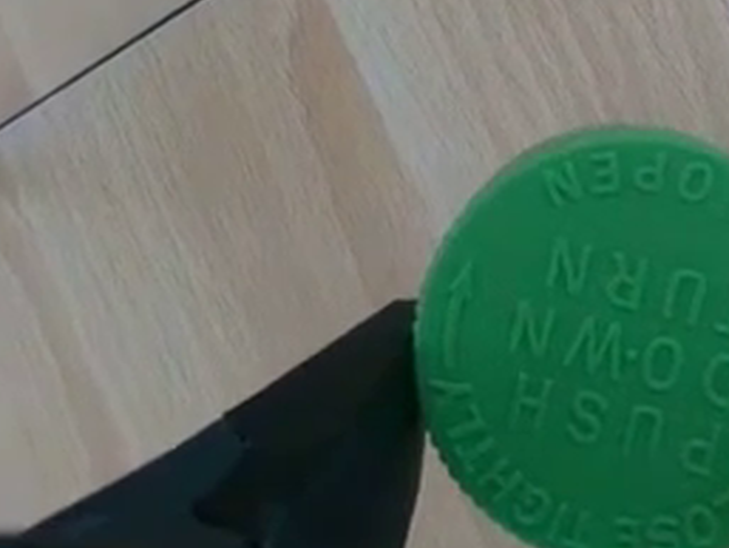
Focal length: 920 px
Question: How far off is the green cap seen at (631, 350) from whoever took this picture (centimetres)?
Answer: About 8.8 cm

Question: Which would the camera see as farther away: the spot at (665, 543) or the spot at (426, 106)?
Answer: The spot at (426, 106)

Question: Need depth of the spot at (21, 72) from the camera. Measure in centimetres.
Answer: About 31.2 cm

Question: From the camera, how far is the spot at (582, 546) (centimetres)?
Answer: About 9.2 cm

